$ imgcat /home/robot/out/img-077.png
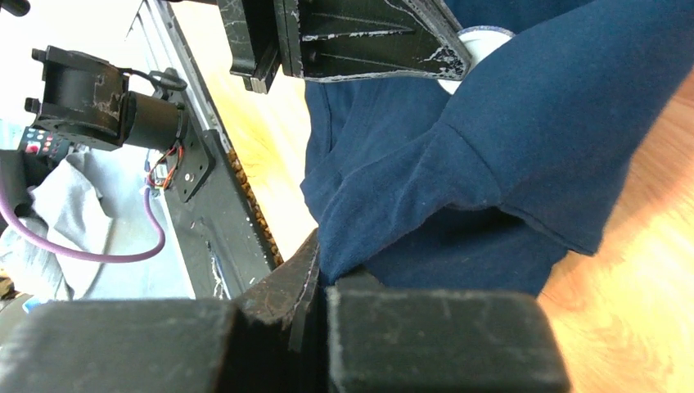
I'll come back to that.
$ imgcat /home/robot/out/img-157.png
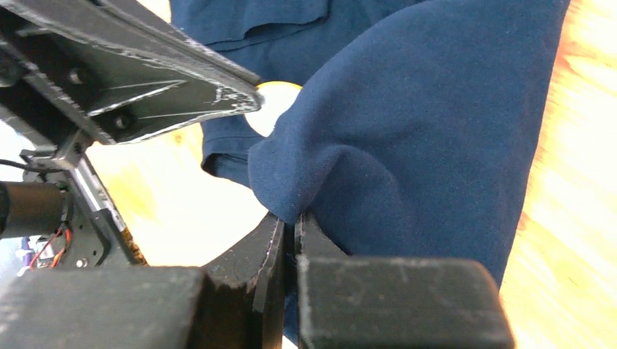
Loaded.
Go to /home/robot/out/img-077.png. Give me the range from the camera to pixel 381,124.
About 0.24 m.

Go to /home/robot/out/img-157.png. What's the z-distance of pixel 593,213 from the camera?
Around 0.17 m.

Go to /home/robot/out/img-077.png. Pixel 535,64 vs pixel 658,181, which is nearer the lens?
Pixel 535,64 is nearer.

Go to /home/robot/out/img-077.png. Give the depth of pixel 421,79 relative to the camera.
Maybe 0.23 m.

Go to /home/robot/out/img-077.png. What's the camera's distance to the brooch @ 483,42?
Estimated at 0.15 m.

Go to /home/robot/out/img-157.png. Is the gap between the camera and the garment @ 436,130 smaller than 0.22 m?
yes

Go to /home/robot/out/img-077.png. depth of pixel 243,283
0.34 m or so.

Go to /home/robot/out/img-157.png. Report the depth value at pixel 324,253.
Close to 0.09 m.

